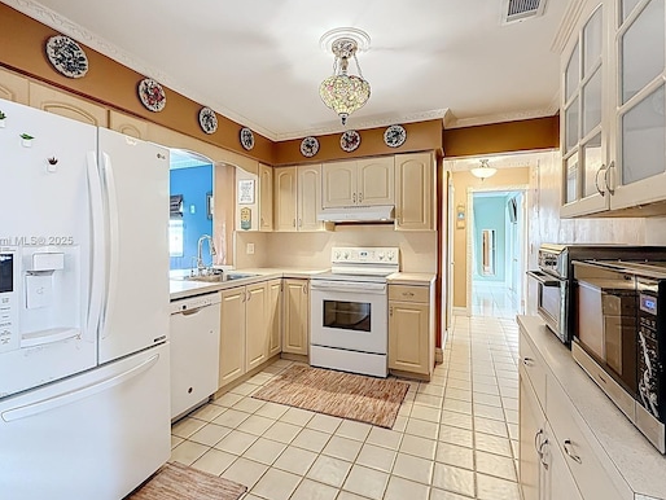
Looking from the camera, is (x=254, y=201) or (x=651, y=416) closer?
(x=651, y=416)

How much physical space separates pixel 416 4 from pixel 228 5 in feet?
3.13

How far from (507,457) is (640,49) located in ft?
6.99

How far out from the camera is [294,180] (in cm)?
407

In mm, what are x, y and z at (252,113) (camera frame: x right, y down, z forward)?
(-786, -1322, 3359)

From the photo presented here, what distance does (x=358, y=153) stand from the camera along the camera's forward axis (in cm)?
372

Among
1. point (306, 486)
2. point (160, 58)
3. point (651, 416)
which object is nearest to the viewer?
point (651, 416)

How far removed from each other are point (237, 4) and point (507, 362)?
3.94 meters

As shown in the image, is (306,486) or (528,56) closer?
(306,486)

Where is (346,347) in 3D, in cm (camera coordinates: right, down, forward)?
(12, 92, 340)

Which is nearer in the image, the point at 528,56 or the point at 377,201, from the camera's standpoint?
the point at 528,56

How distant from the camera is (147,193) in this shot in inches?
69.9

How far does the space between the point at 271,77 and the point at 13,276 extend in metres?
2.05

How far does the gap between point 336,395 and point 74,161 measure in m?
2.42

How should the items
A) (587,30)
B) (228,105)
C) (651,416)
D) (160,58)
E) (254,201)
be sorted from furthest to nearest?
(254,201), (228,105), (160,58), (587,30), (651,416)

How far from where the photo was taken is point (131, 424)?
174 cm

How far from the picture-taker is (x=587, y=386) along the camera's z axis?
102 cm

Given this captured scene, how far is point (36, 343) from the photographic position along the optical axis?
1309 millimetres

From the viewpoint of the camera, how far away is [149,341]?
1.83m

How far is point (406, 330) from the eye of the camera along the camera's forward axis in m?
3.24

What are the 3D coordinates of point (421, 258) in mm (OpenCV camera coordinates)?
(941, 82, 3844)

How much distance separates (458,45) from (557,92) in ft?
4.26

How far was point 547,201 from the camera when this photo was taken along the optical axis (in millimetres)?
3671
